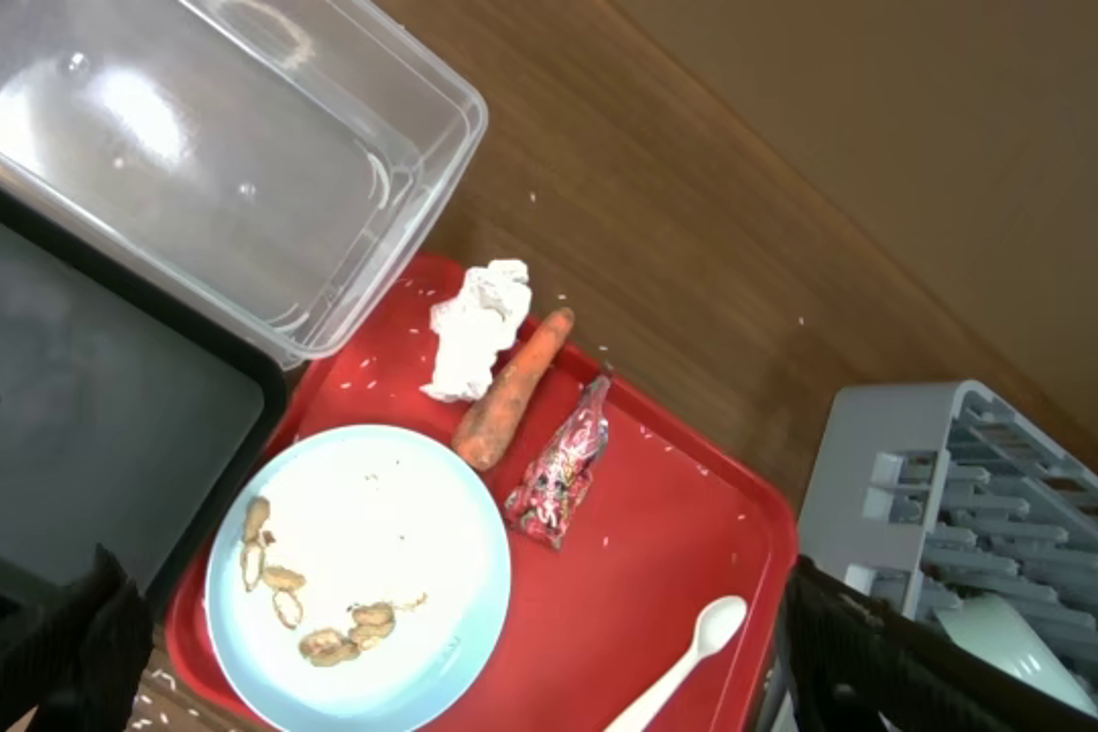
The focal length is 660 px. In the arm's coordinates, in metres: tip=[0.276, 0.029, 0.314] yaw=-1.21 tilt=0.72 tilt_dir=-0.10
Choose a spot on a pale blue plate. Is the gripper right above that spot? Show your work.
Pale blue plate: pixel (287, 690)
Going straight down, the gripper lands at: (263, 509)
Error right in the picture ≈ 0.019 m
Error up in the picture ≈ -0.102 m
Picture right, in the arm's axes = (cos(yaw), sin(yaw)) = (cos(-1.21), sin(-1.21)) = (0.353, -0.936)
Picture up, in the arm's axes = (-sin(yaw), cos(yaw)) = (0.936, 0.353)
Move = error right × picture right + error up × picture up = 0.019 × (0.353, -0.936) + (-0.102) × (0.936, 0.353) = (-0.089, -0.054) m
New position = tip + move = (0.276, 0.029) + (-0.089, -0.054) = (0.187, -0.025) m
Distance to move = √((-0.089)² + (-0.054)²) = 0.104 m
Lined up (within 0.02 m)? 0.104 ≥ 0.02, so no
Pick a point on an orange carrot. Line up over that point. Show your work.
Orange carrot: pixel (486, 430)
Going straight down, the gripper lands at: (263, 509)
Error right in the picture ≈ 0.131 m
Error up in the picture ≈ 0.051 m
Picture right, in the arm's axes = (cos(yaw), sin(yaw)) = (cos(-1.21), sin(-1.21)) = (0.353, -0.936)
Picture up, in the arm's axes = (-sin(yaw), cos(yaw)) = (0.936, 0.353)
Move = error right × picture right + error up × picture up = 0.131 × (0.353, -0.936) + 0.051 × (0.936, 0.353) = (0.094, -0.105) m
New position = tip + move = (0.276, 0.029) + (0.094, -0.105) = (0.370, -0.076) m
Distance to move = √(0.094² + (-0.105)²) = 0.141 m
Lined up to begin with (within 0.02 m)? 0.141 ≥ 0.02, so no
